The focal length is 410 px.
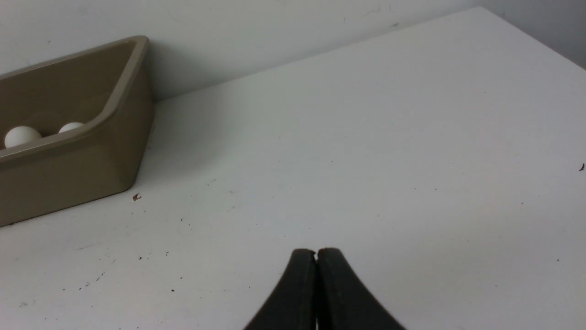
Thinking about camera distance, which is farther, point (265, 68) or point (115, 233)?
point (265, 68)

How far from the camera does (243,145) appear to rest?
43.8 cm

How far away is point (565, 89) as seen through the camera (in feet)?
1.242

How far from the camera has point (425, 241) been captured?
0.290m

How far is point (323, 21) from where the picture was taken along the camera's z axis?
54.6cm

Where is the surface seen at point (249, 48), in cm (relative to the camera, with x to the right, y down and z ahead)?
(-7.0, -16.5, 55.3)

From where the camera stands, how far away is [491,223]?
288mm

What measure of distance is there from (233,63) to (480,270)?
0.419 meters

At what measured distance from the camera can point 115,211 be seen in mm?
404

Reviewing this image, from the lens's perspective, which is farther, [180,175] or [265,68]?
[265,68]

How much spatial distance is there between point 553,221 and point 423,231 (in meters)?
0.084

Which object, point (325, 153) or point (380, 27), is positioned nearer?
point (325, 153)

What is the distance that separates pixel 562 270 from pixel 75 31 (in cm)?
55.7

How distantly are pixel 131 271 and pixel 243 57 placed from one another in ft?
1.076

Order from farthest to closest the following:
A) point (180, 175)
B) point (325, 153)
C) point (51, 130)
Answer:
point (51, 130) > point (180, 175) > point (325, 153)

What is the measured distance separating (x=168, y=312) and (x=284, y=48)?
1.250 feet

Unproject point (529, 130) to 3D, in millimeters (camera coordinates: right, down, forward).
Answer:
(191, -35, 349)

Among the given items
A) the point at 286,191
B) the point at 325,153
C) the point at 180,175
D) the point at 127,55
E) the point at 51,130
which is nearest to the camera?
the point at 286,191

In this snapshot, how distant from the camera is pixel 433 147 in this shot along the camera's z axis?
36.3cm

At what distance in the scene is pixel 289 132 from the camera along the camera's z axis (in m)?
0.437

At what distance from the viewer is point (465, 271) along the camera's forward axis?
265 millimetres

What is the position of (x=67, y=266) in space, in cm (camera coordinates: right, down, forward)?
(-20.3, 8.1, 36.2)

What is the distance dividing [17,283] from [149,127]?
0.219 meters
